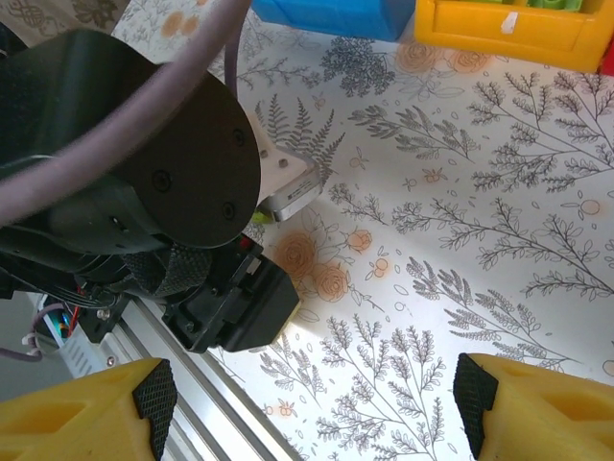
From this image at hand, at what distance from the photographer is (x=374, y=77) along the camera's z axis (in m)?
0.317

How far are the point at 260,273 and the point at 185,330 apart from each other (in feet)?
0.172

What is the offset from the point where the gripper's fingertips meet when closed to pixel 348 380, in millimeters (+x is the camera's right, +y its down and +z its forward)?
(26, 70, 168)

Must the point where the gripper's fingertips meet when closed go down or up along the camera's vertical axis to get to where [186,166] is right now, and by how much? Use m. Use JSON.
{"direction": "up", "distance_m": 0.054}

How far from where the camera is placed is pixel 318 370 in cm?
27.4

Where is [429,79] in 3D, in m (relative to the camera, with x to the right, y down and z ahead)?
(0.093, -0.118, 0.291)

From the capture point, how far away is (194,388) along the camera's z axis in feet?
1.059

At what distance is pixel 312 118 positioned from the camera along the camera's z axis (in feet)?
1.107

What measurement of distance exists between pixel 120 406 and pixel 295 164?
17.7 cm

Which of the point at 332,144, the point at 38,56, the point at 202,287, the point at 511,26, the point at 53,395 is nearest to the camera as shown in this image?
the point at 53,395

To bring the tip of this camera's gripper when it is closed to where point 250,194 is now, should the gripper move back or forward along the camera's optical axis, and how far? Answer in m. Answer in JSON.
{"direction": "forward", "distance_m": 0.039}

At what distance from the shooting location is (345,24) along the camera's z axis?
0.973ft

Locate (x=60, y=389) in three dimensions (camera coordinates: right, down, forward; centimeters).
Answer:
(-4.9, 3.2, 7.3)

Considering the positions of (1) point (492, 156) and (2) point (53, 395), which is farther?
(1) point (492, 156)

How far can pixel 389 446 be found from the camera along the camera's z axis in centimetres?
23.8

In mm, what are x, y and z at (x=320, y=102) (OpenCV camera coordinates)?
(10, -115, 338)

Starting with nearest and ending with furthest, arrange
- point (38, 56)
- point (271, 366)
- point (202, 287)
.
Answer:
point (38, 56) → point (202, 287) → point (271, 366)

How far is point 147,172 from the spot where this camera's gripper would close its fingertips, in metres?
0.066

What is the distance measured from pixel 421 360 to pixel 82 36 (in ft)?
0.780

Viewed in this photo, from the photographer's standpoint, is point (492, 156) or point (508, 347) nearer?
point (508, 347)

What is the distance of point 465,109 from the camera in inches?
10.66

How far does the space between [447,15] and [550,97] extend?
88mm

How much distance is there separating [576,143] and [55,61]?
0.268m

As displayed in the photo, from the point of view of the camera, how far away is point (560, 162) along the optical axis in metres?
0.232

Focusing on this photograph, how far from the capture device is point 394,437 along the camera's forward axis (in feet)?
0.778

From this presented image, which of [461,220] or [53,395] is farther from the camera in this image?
[461,220]
